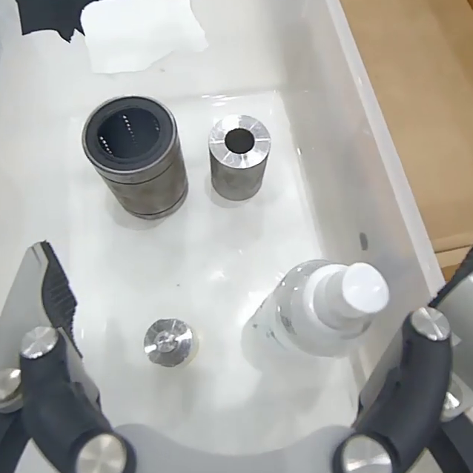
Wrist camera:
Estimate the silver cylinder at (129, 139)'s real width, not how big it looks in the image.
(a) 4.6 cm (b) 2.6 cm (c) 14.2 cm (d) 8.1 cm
(a) 4.6 cm
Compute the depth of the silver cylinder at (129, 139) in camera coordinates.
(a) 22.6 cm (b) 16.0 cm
(a) 22.6 cm
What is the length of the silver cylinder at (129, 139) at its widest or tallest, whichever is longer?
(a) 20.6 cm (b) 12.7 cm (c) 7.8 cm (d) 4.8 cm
(c) 7.8 cm
